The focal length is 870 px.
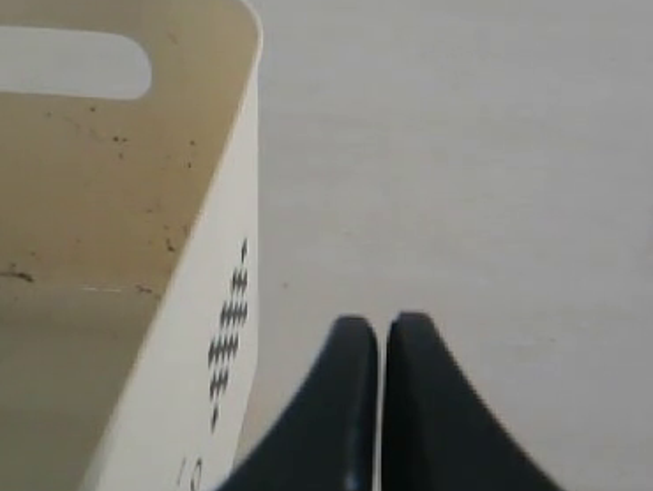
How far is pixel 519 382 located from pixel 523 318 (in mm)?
33

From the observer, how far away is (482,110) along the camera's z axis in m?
0.475

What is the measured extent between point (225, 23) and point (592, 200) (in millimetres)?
221

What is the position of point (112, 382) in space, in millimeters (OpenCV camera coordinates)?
(-79, 50, 338)

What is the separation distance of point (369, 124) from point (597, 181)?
124 mm

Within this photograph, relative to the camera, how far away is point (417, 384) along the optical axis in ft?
0.317

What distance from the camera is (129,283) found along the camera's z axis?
37.2 centimetres

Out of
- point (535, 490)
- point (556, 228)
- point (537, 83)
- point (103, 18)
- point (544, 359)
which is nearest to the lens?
point (535, 490)

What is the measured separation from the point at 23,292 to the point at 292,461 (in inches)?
12.41

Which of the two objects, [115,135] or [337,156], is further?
[337,156]

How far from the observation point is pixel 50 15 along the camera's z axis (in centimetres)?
29.8

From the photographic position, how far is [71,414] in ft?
1.080

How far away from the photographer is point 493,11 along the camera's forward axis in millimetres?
563

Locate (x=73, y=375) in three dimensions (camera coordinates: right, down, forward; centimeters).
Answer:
(-9.4, 4.7, 34.2)

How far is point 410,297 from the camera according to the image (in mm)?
373

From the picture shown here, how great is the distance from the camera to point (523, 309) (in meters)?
0.366

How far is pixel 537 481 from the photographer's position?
0.079m

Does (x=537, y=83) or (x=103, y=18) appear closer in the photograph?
(x=103, y=18)

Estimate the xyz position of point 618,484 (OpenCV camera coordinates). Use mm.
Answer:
(101, 82, 307)

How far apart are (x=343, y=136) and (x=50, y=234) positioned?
0.530 ft

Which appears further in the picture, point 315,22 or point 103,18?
point 315,22

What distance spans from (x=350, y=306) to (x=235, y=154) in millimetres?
162

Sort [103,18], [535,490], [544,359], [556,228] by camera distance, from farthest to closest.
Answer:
[556,228]
[544,359]
[103,18]
[535,490]
